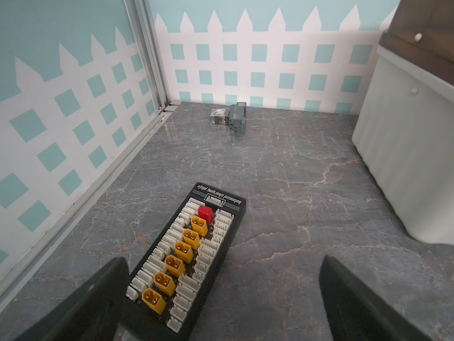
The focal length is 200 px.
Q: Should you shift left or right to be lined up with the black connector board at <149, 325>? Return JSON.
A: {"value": "left"}
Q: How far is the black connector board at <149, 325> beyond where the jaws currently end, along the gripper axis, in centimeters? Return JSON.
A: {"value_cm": 1.8}
